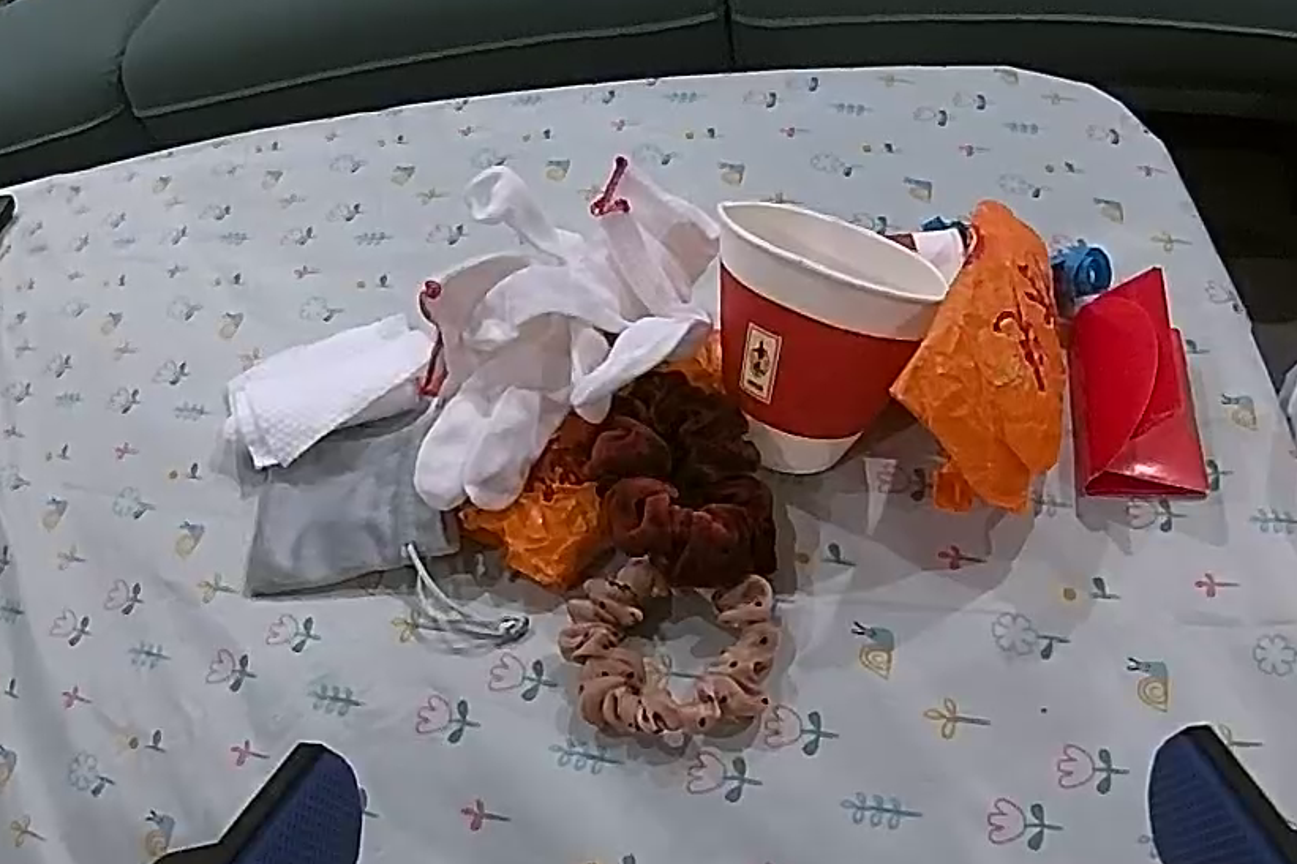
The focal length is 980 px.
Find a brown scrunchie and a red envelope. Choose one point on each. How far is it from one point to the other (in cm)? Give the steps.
Brown scrunchie: at (686, 504), depth ~ 33.9 cm
Red envelope: at (1135, 419), depth ~ 34.2 cm
Offset in the image plane ~ 16.8 cm
Depth offset = 34.2 - 33.9 = 0.3 cm
Total distance = sqrt(offset in the image plane**2 + depth offset**2) = sqrt(16.8**2 + 0.3**2) = 16.8 cm
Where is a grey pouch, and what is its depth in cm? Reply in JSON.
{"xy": [345, 510], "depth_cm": 37.1}
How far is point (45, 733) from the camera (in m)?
0.32
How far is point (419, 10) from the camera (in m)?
0.86
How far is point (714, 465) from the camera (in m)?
0.34
